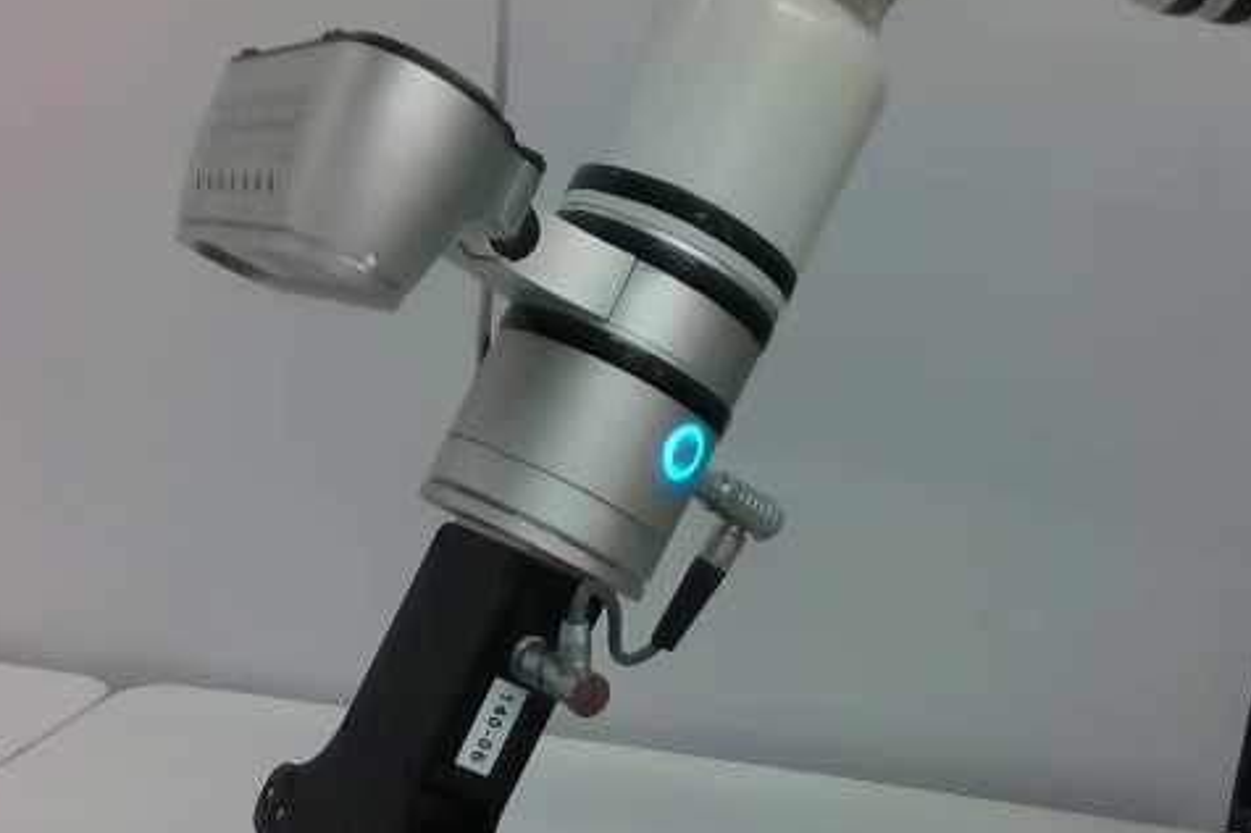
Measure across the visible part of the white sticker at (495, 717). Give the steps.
Real size ≈ 2.3 cm
Endpoints: (470, 771), (512, 684)
Size in the image = √((512 - 470)² + (771 - 684)²) = 97 px
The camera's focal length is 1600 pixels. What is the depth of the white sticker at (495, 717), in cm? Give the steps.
Depth = focal length × real size / size in the image = 1600 × 2.3 / 97 = 37.9 cm
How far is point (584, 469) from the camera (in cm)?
36.8
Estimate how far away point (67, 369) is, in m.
0.822
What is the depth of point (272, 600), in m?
0.838
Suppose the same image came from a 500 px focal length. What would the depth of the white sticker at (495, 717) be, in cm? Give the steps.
Depth = focal length × real size / size in the image = 500 × 2.3 / 97 = 11.9 cm
